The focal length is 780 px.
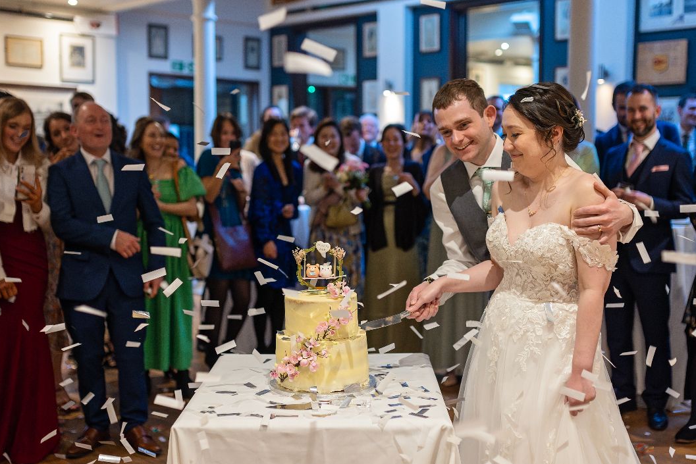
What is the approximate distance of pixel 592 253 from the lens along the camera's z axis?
226 cm

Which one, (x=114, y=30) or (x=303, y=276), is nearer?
(x=303, y=276)

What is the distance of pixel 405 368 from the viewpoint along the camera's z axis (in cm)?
282

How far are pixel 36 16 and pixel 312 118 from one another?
6638 mm

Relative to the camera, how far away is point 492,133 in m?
3.28

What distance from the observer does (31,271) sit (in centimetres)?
399

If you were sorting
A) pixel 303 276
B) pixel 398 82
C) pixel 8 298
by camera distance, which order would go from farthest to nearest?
pixel 398 82, pixel 8 298, pixel 303 276

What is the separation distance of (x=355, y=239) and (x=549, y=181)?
3.19m

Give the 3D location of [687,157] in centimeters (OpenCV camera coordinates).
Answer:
(192, -42, 438)

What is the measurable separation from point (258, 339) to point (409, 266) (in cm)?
116

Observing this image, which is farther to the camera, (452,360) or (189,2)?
(189,2)

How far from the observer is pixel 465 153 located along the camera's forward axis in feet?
10.0

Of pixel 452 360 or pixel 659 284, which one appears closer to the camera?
pixel 659 284

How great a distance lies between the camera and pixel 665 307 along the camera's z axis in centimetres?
441

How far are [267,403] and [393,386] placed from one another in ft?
1.43

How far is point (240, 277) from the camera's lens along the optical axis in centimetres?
531

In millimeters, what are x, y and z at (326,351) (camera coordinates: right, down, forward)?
(-67, 378, 2466)

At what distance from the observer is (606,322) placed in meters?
4.61

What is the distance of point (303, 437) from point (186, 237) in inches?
122

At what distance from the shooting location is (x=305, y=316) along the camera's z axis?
2.51m

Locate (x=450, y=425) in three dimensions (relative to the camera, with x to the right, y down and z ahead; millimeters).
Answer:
(291, 552, 2208)

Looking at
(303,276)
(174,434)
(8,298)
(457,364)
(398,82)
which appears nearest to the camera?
(174,434)

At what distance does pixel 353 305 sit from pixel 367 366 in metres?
0.21
